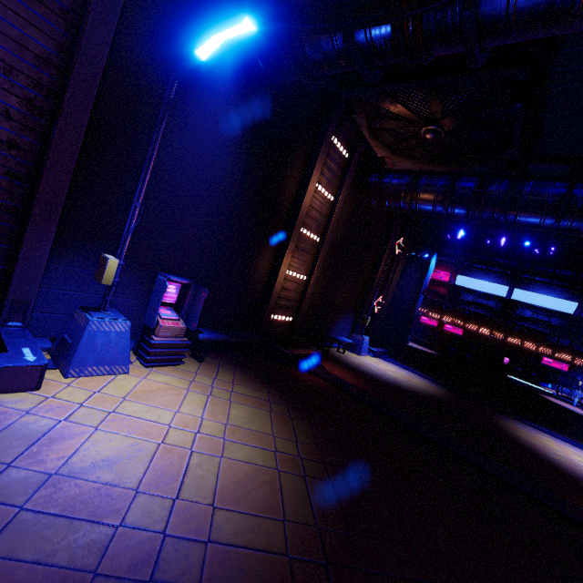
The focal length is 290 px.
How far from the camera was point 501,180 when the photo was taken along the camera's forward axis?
1077cm

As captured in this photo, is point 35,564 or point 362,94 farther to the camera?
point 362,94

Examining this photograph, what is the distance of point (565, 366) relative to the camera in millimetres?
35469

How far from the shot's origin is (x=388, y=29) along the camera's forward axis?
499 cm

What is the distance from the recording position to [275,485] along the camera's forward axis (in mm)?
4109

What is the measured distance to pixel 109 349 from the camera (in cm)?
540

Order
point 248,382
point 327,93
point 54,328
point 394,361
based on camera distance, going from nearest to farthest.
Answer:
point 54,328 < point 248,382 < point 327,93 < point 394,361

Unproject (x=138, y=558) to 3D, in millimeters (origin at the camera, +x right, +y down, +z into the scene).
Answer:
(-1378, 2415, 2633)

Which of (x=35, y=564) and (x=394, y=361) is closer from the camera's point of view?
(x=35, y=564)

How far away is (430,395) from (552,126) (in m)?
10.0

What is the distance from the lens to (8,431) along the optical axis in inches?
138

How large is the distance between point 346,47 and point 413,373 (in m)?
14.8

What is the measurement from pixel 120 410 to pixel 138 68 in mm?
6328

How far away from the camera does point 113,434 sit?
13.1 feet

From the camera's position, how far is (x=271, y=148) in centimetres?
880

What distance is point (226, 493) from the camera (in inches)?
145

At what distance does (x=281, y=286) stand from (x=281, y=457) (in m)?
6.72

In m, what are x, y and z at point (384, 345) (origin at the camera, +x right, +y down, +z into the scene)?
(7.46, 4.33, 23.28)

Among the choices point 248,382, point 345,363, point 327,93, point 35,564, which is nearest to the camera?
point 35,564

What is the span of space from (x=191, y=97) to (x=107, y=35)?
192cm

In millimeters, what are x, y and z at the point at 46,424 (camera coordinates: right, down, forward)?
(-3199, 1727, 3799)

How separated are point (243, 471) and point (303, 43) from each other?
792 centimetres

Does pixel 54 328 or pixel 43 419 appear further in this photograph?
pixel 54 328
